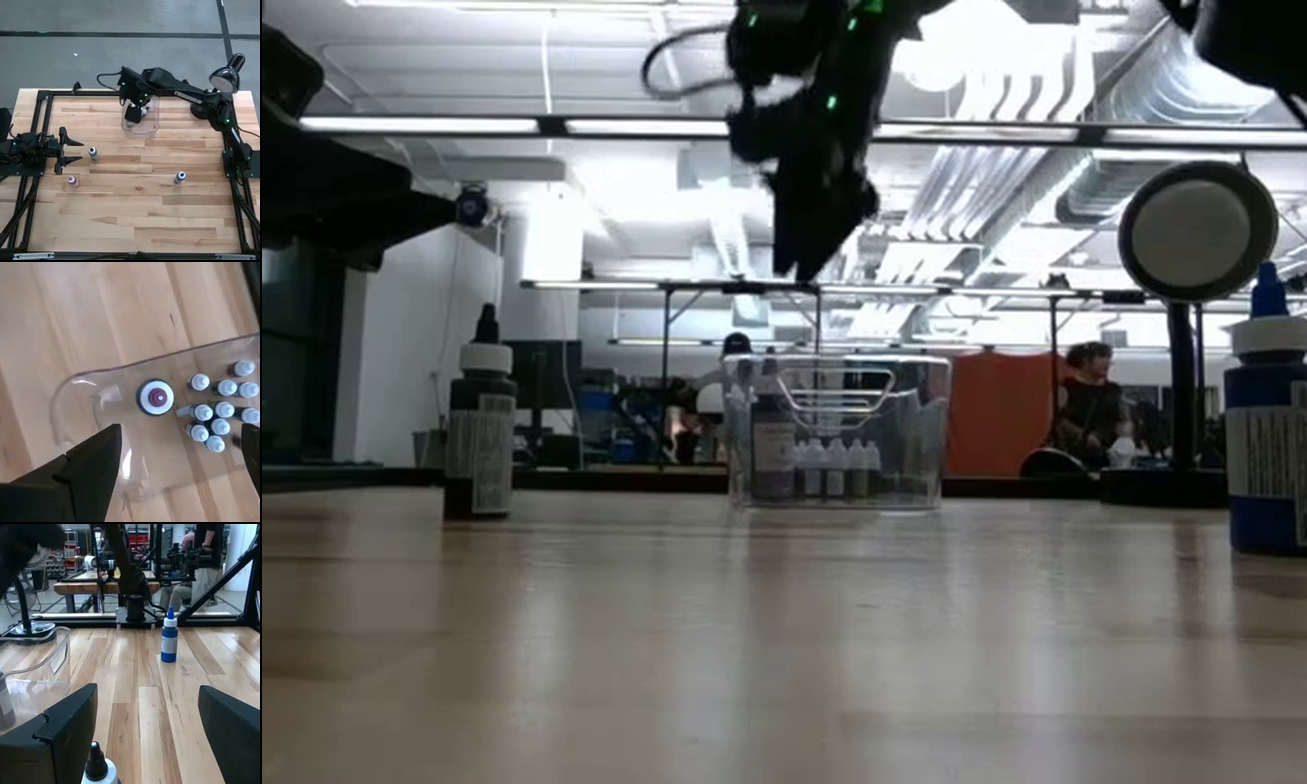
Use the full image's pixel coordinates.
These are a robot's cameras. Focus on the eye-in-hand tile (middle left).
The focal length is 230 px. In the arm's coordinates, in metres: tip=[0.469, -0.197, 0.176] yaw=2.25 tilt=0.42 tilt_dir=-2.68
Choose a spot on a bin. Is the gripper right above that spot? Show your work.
Bin: at (83, 388)
Going straight down, the gripper lands at: (157, 414)
Error right in the picture ≈ -0.090 m
Error up in the picture ≈ 0.030 m
Picture right, in the arm's axes = (cos(yaw), sin(yaw)) = (cos(2.25), sin(2.25)) = (-0.628, 0.778)
Picture up, in the arm's axes = (-sin(yaw), cos(yaw)) = (-0.778, -0.628)
Move = error right · picture right + error up · picture up = -0.090 · (-0.628, 0.778) + 0.030 · (-0.778, -0.628) = (0.033, -0.089) m
Goal = tip + move = (0.469, -0.197) + (0.033, -0.089) = (0.502, -0.286) m
Distance to move = √(0.033² + (-0.089)²) = 0.095 m
Lined up (within 0.02 m)? 0.095 ≥ 0.02, so no
